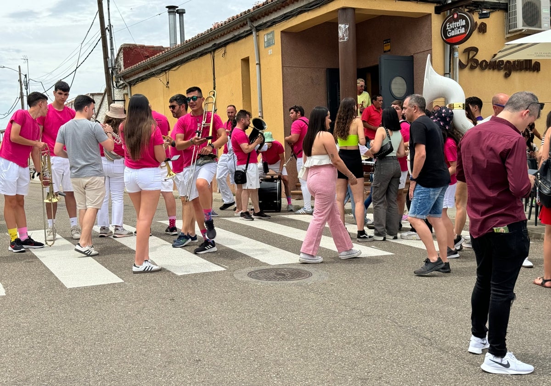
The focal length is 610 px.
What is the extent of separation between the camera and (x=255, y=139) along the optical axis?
11344mm

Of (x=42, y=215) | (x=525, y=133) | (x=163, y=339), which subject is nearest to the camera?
(x=163, y=339)

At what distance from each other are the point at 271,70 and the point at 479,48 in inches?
211

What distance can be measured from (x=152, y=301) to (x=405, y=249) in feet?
12.1

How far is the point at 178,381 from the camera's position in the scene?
3717 millimetres

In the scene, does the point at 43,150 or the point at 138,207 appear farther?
the point at 43,150

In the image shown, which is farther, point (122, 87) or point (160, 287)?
point (122, 87)

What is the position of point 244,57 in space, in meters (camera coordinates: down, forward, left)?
(-4.00, 17.89, 0.90)

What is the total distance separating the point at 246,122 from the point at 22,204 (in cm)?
430

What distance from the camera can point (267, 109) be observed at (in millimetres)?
16922

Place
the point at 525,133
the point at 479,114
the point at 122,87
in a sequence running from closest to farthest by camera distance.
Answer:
the point at 479,114
the point at 525,133
the point at 122,87

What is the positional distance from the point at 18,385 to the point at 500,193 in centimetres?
322

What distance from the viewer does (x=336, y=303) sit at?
17.6 ft

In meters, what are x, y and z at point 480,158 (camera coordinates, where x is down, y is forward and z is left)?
(-0.22, 3.83, -1.29)

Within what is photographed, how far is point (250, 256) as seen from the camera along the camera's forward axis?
25.1 feet

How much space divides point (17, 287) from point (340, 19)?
9.80 m

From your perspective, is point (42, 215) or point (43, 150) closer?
point (43, 150)

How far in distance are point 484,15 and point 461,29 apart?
1.31 m

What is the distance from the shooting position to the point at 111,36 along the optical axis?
92.3 ft

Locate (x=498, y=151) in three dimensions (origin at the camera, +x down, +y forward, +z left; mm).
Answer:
(-255, 3719, -1365)

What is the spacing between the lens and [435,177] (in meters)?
6.42

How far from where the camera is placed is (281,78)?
16.0 m

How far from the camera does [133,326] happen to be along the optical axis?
15.8 ft
